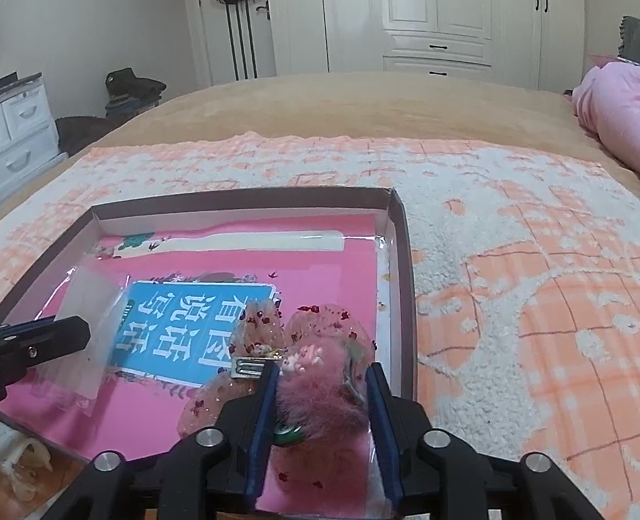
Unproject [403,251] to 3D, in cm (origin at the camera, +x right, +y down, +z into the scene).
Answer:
(5.0, -0.5, 20.4)

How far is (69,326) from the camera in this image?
5.51 inches

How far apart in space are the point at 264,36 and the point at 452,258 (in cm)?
310.6

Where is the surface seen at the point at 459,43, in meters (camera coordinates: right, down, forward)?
(0.977, -1.558, 1.944)

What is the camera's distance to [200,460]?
0.206 feet

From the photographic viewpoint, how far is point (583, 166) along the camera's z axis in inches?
16.49

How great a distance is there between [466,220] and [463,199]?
0.042m

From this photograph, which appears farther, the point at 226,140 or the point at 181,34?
the point at 181,34

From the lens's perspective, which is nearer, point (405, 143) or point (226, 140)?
point (405, 143)

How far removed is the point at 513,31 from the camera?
1765mm

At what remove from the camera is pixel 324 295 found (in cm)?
22.1

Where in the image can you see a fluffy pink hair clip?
[320,390]

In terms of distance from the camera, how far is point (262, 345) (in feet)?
0.497

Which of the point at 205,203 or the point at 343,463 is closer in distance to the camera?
the point at 343,463

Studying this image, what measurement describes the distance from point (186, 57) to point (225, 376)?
346.7 cm

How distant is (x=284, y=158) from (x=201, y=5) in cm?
324.7

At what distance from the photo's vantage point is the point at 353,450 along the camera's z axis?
10.5 centimetres

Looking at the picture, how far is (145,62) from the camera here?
2174mm
